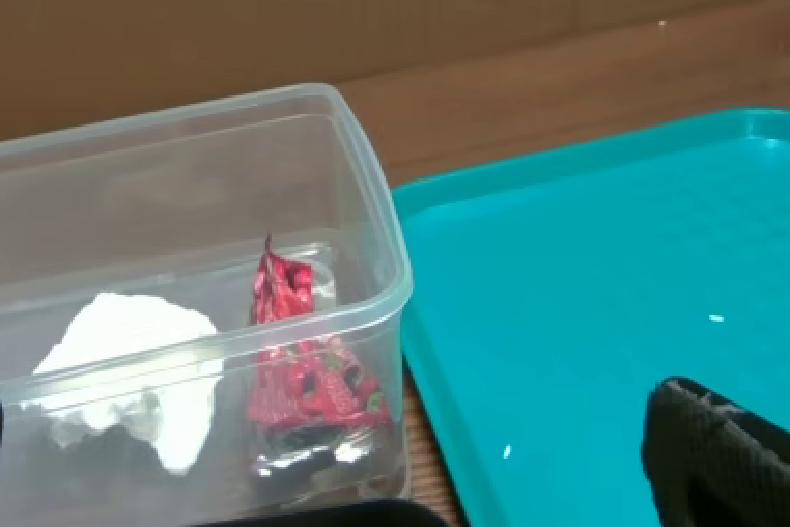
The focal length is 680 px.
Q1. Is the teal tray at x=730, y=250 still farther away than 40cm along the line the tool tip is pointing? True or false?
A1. False.

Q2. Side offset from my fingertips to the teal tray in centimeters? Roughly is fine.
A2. Right 21cm.

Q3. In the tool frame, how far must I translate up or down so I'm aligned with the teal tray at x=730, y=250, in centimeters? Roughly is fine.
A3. Down 12cm.

